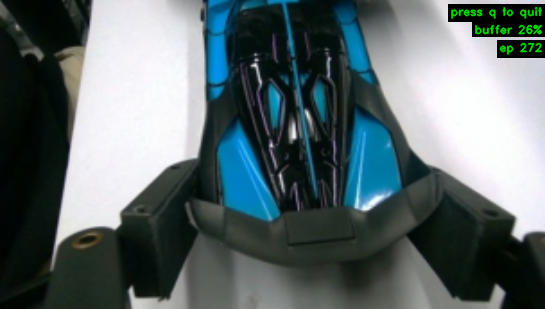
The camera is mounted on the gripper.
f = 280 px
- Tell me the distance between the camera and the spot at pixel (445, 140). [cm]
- 11.6 cm
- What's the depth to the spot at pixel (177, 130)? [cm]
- 12.1 cm
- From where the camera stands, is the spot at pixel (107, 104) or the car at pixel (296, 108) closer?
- the car at pixel (296, 108)
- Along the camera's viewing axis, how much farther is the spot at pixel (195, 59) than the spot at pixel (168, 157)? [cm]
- 2.2 cm
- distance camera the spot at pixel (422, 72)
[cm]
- 13.1 cm
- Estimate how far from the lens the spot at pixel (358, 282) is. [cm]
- 9.6 cm
